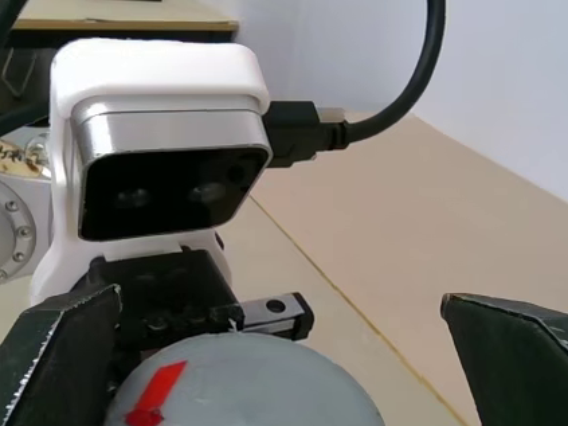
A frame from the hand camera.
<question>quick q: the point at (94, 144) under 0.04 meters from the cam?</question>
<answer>no</answer>
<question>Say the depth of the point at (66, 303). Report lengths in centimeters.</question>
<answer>The camera sees the point at (66, 303) at a depth of 7.8 centimeters.</answer>
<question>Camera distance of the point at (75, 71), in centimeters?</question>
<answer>In this image, the depth of the point at (75, 71) is roughly 10.7 centimeters.</answer>
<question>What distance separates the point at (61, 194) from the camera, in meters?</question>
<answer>The depth of the point at (61, 194) is 0.129 meters.</answer>
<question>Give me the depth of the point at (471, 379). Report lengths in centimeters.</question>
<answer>The camera is separated from the point at (471, 379) by 9.4 centimeters.</answer>
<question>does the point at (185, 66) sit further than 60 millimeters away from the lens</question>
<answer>yes</answer>
